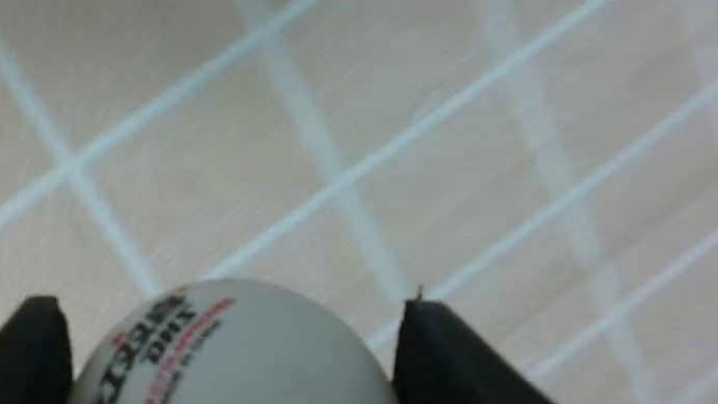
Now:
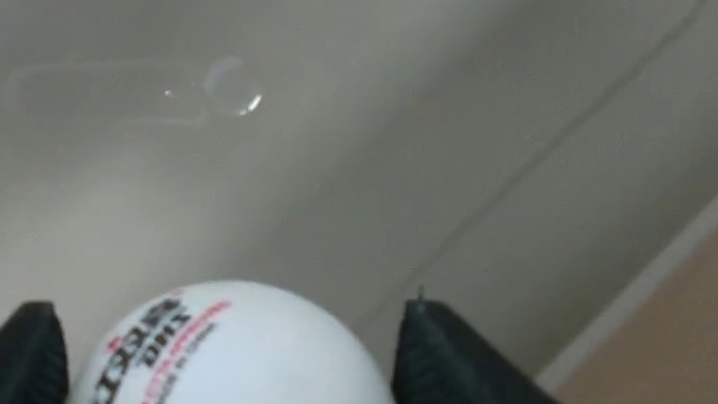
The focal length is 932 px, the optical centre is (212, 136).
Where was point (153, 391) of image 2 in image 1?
moved
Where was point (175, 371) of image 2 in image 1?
moved
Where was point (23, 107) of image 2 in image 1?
out of view
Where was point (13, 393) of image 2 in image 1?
on the gripper
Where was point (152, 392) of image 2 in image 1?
moved
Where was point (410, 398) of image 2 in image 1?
on the gripper
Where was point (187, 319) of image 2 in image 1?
moved
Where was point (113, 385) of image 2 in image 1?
moved
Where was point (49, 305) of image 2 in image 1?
on the gripper
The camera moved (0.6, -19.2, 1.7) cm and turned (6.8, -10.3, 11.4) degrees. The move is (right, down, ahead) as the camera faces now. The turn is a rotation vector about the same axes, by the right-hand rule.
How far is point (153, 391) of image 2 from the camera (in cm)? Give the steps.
In image 1: it moved, so can't triangulate
Depth by eye ≈ 9.1 cm
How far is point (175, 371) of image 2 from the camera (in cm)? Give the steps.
In image 1: it moved, so can't triangulate
Depth by eye ≈ 9.2 cm
